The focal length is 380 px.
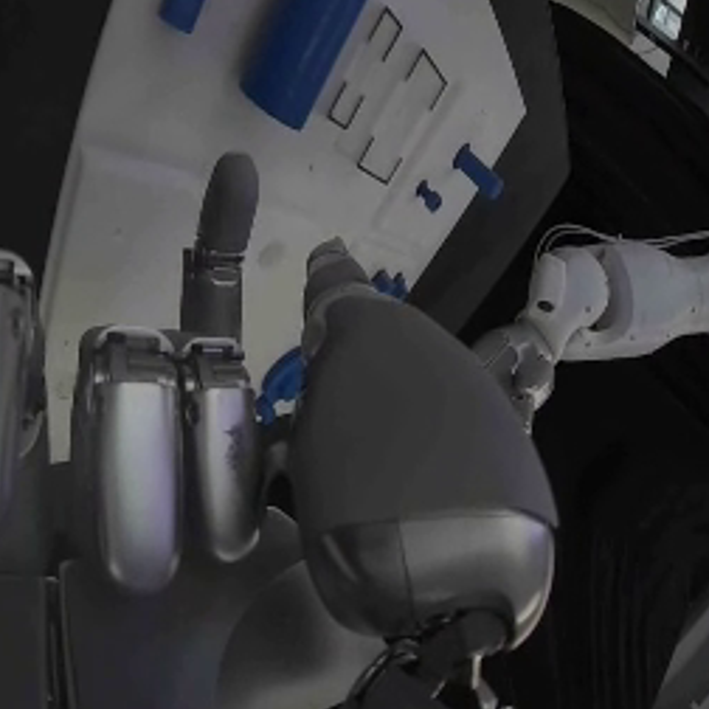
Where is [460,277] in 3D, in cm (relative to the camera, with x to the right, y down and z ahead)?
(15.6, -8.6, 54.8)

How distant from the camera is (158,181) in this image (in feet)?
0.45

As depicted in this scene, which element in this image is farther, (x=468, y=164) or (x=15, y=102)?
(x=468, y=164)

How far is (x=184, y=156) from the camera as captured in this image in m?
0.15

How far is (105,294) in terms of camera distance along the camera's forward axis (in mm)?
153

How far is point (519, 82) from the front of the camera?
32.2 centimetres

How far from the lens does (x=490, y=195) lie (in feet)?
0.97

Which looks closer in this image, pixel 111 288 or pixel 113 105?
pixel 113 105

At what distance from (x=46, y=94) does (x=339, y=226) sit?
205 mm

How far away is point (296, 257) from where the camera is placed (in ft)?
0.80

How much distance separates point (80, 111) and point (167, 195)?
4.9 cm

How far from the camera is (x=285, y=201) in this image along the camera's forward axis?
21.8 cm

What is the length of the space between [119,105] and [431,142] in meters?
0.22

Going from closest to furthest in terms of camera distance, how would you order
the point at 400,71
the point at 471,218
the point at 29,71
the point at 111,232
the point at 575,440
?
1. the point at 29,71
2. the point at 111,232
3. the point at 400,71
4. the point at 471,218
5. the point at 575,440

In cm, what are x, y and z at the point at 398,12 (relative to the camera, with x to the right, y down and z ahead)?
(3.2, -14.8, 17.7)

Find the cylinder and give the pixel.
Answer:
(308, 35)

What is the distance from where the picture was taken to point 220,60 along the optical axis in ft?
0.43

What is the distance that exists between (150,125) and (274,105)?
2.12 inches
